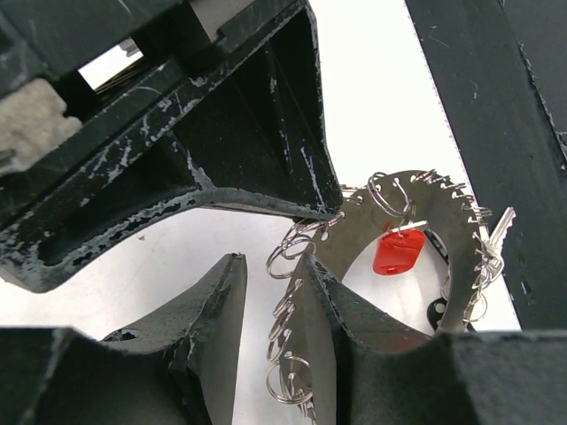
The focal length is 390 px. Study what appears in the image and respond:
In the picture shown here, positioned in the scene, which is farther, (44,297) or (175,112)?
(44,297)

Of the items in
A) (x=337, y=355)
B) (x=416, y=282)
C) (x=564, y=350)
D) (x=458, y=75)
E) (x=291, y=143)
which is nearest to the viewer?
(x=564, y=350)

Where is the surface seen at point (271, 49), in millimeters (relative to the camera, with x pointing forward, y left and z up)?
(111, 4, 47)

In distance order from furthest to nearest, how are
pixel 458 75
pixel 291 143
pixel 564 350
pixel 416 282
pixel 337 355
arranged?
pixel 458 75 > pixel 416 282 > pixel 291 143 > pixel 337 355 > pixel 564 350

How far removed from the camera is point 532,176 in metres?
0.25

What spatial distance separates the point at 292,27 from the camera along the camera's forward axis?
4.33 inches

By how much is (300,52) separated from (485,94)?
0.675 ft

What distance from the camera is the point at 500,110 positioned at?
10.38 inches

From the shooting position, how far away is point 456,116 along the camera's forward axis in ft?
0.88

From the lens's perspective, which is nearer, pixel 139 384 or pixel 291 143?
pixel 139 384

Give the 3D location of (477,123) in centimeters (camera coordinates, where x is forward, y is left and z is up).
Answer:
(26.4, -13.2, 6.1)

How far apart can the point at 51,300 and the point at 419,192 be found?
0.27m

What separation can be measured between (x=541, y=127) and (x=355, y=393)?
0.900 feet

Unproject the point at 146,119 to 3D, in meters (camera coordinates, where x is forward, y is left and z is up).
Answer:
(0.072, 0.026, 0.017)

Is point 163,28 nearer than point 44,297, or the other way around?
point 163,28

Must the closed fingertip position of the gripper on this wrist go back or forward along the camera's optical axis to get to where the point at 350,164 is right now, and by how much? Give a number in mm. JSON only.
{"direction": "forward", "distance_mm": 121}

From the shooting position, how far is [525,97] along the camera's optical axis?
0.26m

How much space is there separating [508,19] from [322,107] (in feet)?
0.75

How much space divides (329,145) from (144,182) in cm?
20.7

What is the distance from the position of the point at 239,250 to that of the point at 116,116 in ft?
0.68

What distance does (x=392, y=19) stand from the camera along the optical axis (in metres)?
0.28

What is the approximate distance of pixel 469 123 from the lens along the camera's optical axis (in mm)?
265

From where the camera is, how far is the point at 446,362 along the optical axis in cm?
3.2

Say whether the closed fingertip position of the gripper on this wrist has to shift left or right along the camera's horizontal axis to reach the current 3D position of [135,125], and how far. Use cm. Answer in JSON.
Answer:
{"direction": "left", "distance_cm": 2.3}

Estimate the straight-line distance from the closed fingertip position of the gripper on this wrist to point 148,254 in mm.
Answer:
162

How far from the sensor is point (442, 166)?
0.858ft

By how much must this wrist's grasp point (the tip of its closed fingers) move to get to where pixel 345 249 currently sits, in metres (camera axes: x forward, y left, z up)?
(0.026, -0.033, 0.003)
